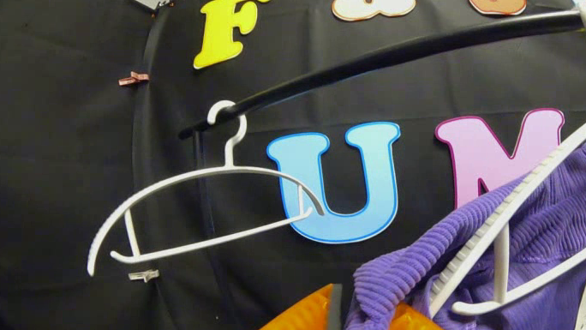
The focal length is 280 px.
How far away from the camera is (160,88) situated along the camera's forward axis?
849mm

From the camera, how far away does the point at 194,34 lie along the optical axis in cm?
83.0

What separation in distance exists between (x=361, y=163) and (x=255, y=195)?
0.919 feet

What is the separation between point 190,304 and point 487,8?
1.32 m

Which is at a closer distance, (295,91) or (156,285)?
(295,91)

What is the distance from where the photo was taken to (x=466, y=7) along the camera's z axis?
0.50m

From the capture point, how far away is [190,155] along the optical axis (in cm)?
75.7

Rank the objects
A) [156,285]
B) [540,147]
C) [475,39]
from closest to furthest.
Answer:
[475,39] → [540,147] → [156,285]

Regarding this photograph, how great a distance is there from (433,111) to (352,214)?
311 mm

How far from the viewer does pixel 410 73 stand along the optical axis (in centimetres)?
55.4

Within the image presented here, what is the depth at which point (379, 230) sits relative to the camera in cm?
53.7

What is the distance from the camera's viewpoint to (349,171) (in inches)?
23.10

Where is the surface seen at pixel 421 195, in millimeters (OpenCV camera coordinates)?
(265, 76, 520)

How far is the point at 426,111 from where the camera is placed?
53.5 cm

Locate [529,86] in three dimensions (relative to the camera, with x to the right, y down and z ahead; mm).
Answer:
(538, -211, 435)

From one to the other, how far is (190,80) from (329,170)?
556 mm

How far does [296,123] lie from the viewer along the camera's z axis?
2.128ft

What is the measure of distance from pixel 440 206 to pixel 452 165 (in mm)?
103

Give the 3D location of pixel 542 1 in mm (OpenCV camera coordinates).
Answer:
(686, -552, 392)

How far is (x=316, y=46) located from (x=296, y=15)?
15.3 cm

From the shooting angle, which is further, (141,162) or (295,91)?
(141,162)

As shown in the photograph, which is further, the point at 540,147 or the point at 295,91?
the point at 540,147

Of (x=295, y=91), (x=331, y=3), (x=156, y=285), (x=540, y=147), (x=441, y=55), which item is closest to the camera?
(x=295, y=91)
